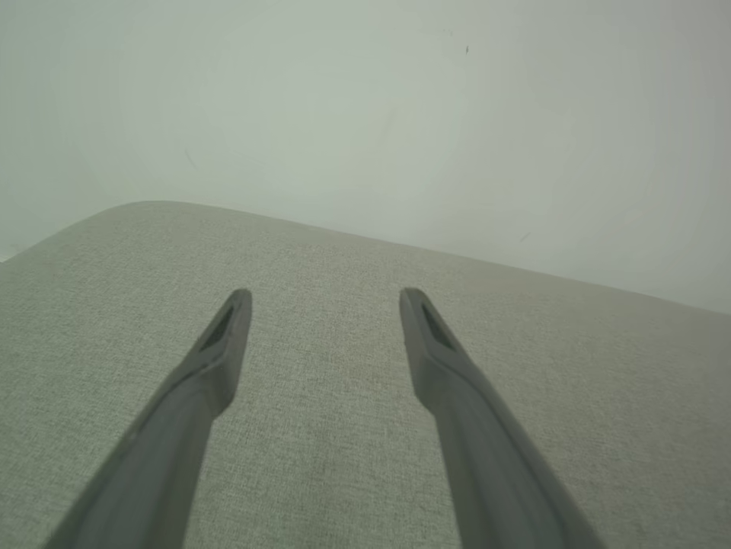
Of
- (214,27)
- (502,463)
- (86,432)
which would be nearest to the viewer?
(502,463)

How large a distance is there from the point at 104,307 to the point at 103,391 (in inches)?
3.47

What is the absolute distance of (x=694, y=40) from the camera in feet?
1.75

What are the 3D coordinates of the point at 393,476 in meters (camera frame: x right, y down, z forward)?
(0.016, 0.111, 0.198)

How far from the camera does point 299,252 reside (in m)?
0.40

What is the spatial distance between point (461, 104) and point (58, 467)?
61.8cm

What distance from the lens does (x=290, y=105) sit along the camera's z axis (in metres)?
0.57

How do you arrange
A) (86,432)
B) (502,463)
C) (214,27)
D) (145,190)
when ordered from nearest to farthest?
(502,463)
(86,432)
(214,27)
(145,190)

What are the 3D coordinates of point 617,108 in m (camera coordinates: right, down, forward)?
(0.367, -0.241, 0.572)

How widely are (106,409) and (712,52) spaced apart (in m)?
0.81

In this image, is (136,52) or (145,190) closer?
(136,52)

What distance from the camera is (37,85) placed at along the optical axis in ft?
1.82

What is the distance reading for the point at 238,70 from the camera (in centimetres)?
55.2

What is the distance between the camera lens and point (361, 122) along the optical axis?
58.5 cm

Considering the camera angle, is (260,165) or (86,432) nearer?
(86,432)

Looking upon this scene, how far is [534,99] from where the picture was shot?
0.57 metres

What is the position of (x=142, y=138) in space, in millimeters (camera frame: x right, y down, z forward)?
(-381, -236, 595)

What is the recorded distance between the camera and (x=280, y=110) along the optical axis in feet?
1.90

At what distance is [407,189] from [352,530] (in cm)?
53.5

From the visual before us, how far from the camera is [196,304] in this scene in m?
0.28

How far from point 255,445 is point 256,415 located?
19 mm

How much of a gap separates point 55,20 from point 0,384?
0.63 m

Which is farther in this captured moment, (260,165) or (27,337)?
(260,165)
